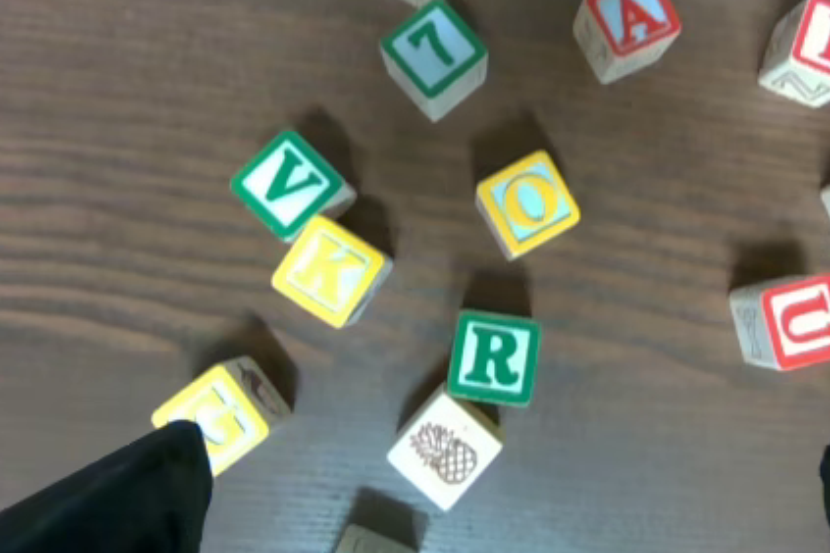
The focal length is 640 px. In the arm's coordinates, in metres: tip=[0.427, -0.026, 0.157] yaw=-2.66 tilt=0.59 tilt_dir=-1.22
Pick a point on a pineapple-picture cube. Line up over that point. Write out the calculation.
Pineapple-picture cube: pixel (448, 448)
Where the gripper would land: (475, 378)
Error right in the picture ≈ -0.009 m
Error up in the picture ≈ -0.024 m
Picture right, in the arm's axes = (cos(yaw), sin(yaw)) = (cos(-2.66), sin(-2.66)) = (-0.886, -0.463)
Picture up, in the arm's axes = (-sin(yaw), cos(yaw)) = (0.463, -0.886)
Move = error right × picture right + error up × picture up = -0.009 × (-0.886, -0.463) + (-0.024) × (0.463, -0.886) = (-0.003, 0.025) m
Target = tip + move = (0.427, -0.026) + (-0.003, 0.025) = (0.424, -0.001) m
Distance to move = √((-0.003)² + 0.025²) = 0.025 m
Lined up before moving (within 0.02 m)? 0.025 ≥ 0.02, so no
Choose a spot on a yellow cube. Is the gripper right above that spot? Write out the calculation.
Yellow cube: pixel (526, 202)
Where the gripper would land: (475, 378)
Error right in the picture ≈ 0.017 m
Error up in the picture ≈ 0.062 m
Picture right, in the arm's axes = (cos(yaw), sin(yaw)) = (cos(-2.66), sin(-2.66)) = (-0.886, -0.463)
Picture up, in the arm's axes = (-sin(yaw), cos(yaw)) = (0.463, -0.886)
Move = error right × picture right + error up × picture up = 0.017 × (-0.886, -0.463) + 0.062 × (0.463, -0.886) = (0.014, -0.063) m
Target = tip + move = (0.427, -0.026) + (0.014, -0.063) = (0.441, -0.089) m
Distance to move = √(0.014² + (-0.063)²) = 0.065 m
Lined up (within 0.02 m)? 0.065 ≥ 0.02, so no
